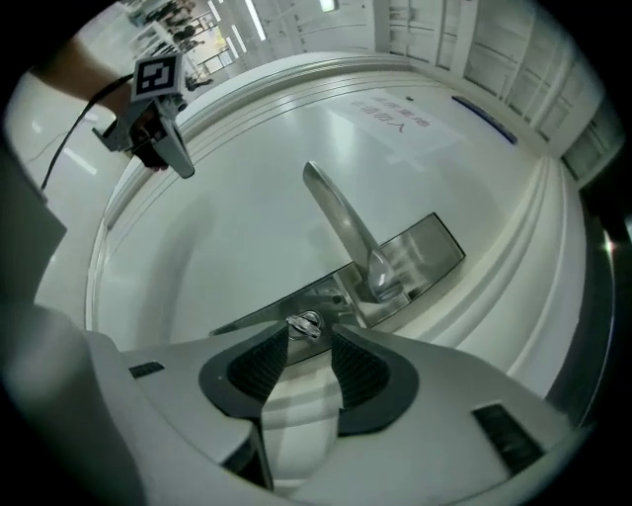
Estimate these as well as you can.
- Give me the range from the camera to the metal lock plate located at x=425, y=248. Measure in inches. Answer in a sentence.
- The z-distance from the camera to the metal lock plate located at x=425, y=248 is 5.9 inches.
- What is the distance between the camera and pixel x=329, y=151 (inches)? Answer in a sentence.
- In camera coordinates, pixel x=329, y=151 has a depth of 9.1 inches.
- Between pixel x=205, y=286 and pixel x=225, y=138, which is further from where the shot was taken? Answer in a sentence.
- Of pixel x=225, y=138 and pixel x=205, y=286, the camera is farther from pixel x=225, y=138.
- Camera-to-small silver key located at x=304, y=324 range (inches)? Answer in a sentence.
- As far as I can tell, the small silver key located at x=304, y=324 is 5.5 inches from the camera.
